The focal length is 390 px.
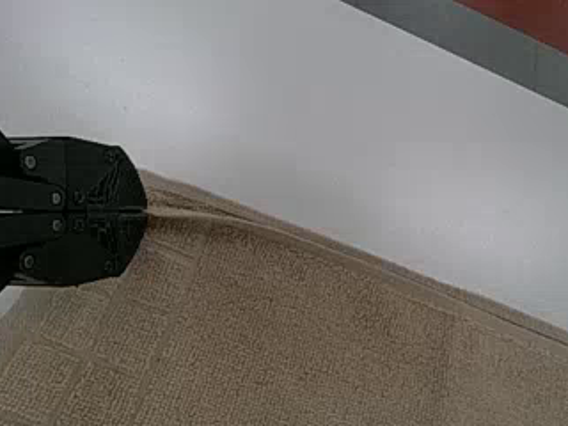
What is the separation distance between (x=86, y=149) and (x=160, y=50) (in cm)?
14.7

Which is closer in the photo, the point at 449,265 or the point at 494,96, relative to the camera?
the point at 449,265

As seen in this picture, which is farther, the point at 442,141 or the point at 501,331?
the point at 442,141

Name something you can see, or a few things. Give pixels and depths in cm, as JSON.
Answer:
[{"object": "towel", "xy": [325, 327], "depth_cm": 20.9}]

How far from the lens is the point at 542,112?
0.331 metres

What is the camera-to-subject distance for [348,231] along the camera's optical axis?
24.4cm

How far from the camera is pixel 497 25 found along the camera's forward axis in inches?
69.81

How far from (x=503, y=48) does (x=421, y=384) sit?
1932mm

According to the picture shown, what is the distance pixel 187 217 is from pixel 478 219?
19.8 centimetres

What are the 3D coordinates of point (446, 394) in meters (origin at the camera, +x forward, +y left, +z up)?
(0.217, -0.091, -0.102)

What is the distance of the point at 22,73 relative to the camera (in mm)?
232

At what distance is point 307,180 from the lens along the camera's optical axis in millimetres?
251

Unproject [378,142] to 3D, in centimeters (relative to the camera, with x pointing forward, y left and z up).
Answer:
(27.6, -6.8, 5.0)

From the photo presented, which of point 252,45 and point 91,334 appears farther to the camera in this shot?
point 252,45

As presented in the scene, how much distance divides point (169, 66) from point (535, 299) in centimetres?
29.1

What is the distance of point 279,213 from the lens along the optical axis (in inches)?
9.32

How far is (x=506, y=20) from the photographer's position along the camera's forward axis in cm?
180.8

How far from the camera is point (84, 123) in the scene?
9.03 inches
